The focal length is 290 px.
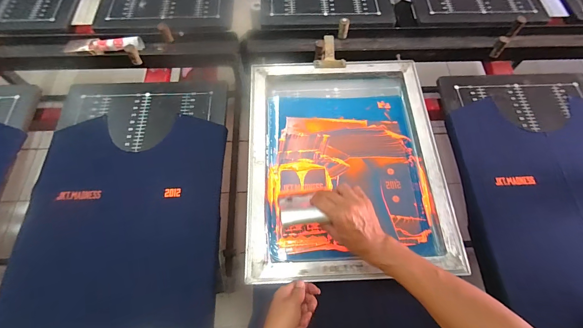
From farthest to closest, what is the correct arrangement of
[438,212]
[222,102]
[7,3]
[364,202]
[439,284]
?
1. [7,3]
2. [222,102]
3. [438,212]
4. [364,202]
5. [439,284]

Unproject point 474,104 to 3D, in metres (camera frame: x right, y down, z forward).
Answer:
(0.458, -0.148, 0.716)

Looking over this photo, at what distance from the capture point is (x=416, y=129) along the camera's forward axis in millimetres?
663

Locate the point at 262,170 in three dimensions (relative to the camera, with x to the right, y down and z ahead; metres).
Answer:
(-0.062, 0.013, 0.628)

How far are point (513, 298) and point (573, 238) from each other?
23.0 cm

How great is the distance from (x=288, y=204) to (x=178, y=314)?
308mm

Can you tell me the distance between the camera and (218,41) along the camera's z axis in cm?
79.8

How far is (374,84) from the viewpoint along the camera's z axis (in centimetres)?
73.1

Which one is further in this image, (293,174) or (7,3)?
(7,3)

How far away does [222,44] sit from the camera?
0.79 metres

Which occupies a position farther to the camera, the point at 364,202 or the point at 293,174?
the point at 293,174

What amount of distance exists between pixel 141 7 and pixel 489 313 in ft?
3.49

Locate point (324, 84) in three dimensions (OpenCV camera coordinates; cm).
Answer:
(8.4, -20.1, 73.2)

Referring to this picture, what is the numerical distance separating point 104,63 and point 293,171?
1.981 ft

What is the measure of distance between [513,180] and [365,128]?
339mm

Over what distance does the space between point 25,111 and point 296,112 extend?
661mm

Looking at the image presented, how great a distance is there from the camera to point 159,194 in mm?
624

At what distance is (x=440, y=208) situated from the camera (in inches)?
23.02

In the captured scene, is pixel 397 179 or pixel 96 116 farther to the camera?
pixel 96 116

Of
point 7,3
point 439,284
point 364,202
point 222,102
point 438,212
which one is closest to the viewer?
point 439,284

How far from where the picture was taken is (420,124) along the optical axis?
0.66 m

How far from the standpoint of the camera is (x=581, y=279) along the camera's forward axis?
0.59m

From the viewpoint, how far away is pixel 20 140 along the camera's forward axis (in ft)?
2.23
